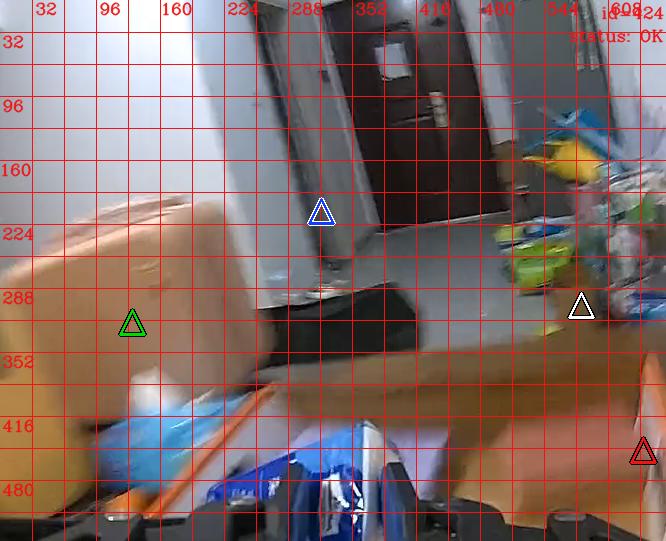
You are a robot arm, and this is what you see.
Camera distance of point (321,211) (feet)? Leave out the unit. 13.0
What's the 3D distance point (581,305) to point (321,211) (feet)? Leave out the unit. 7.6
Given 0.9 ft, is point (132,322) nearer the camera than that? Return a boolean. false
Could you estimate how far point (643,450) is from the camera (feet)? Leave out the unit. 1.0
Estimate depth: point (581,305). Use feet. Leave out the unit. 6.4
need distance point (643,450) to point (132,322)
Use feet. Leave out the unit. 1.6
